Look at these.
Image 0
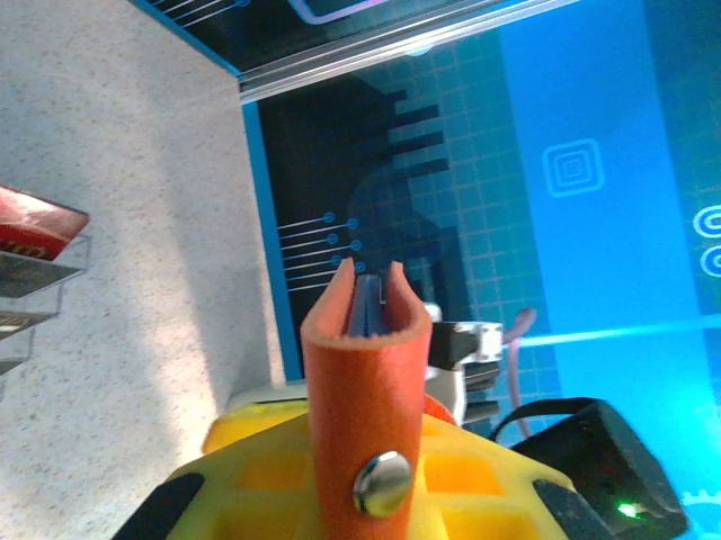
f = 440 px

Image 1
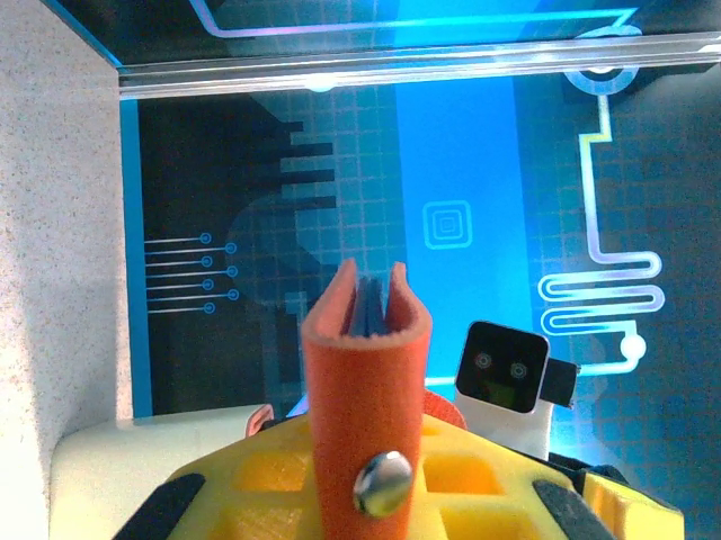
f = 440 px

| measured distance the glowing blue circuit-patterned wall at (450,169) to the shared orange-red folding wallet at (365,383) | 27.5in |
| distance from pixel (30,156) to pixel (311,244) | 14.7in |
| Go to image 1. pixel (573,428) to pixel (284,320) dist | 19.3in |
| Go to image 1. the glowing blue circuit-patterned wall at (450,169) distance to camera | 27.8in |
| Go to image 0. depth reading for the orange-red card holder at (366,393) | 1.8in |
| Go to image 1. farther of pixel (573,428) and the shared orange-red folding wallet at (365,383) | pixel (573,428) |
